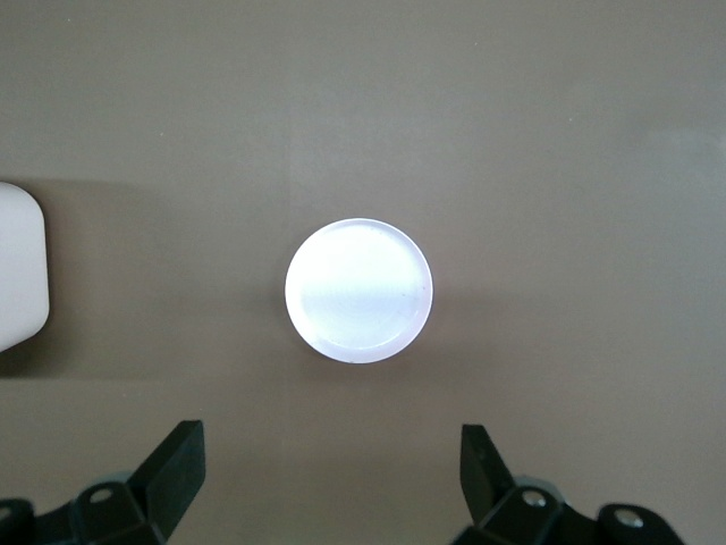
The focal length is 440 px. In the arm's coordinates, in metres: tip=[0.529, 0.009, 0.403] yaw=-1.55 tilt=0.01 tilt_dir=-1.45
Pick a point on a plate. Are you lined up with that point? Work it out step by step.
Plate: at (359, 286)
Spot straight below the gripper: (351, 284)
Offset right in the picture ≈ 0.010 m
Offset up in the picture ≈ -0.003 m
Picture right, in the arm's axes = (cos(yaw), sin(yaw)) = (cos(-1.55), sin(-1.55)) = (0.021, -1.000)
Picture up, in the arm's axes = (-sin(yaw), cos(yaw)) = (1.000, 0.021)
Move = offset right × picture right + offset up × picture up = 0.010 × (0.021, -1.000) + (-0.003) × (1.000, 0.021) = (-0.003, -0.010) m
Goal = tip + move = (0.529, 0.009) + (-0.003, -0.010) = (0.526, -0.001) m
Distance to move = √((-0.003)² + (-0.010)²) = 0.010 m
Lined up (within 0.02 m)? 0.010 < 0.02, so yes
